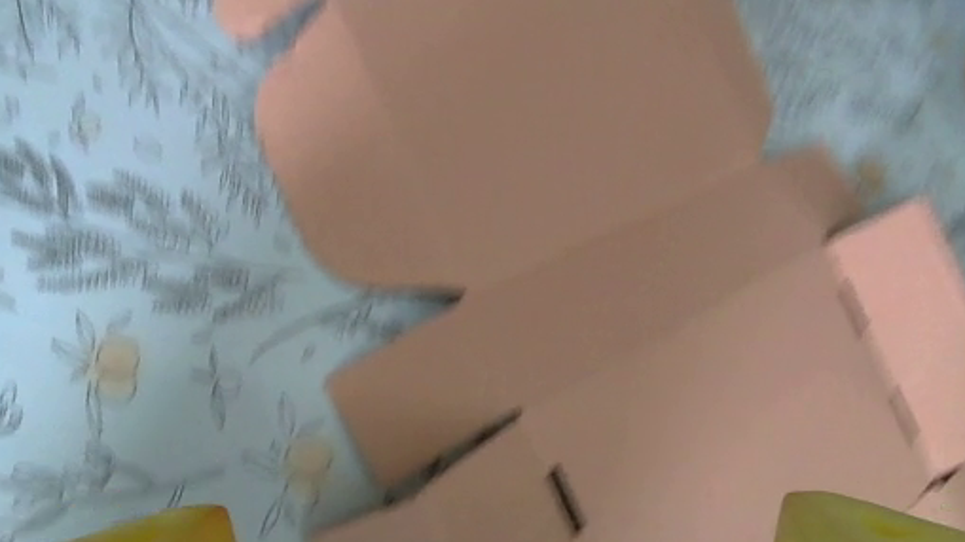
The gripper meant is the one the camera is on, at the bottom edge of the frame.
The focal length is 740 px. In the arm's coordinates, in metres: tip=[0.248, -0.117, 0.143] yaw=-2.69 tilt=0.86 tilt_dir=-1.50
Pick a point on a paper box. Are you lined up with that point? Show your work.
Paper box: pixel (516, 114)
Going straight down, the gripper lands at: (328, 530)
Gap right in the image ≈ 0.052 m
Gap up in the image ≈ 0.130 m
Image right, in the arm's axes = (cos(yaw), sin(yaw)) = (cos(-2.69), sin(-2.69)) = (-0.900, -0.436)
Image up, in the arm's axes = (-sin(yaw), cos(yaw)) = (0.436, -0.900)
Move = gap right × image right + gap up × image up = 0.052 × (-0.900, -0.436) + 0.130 × (0.436, -0.900) = (0.010, -0.140) m
New position = tip + move = (0.248, -0.117) + (0.010, -0.140) = (0.258, -0.257) m
Distance to move = √(0.010² + (-0.140)²) = 0.140 m
Lined up (within 0.02 m)? 0.140 ≥ 0.02, so no
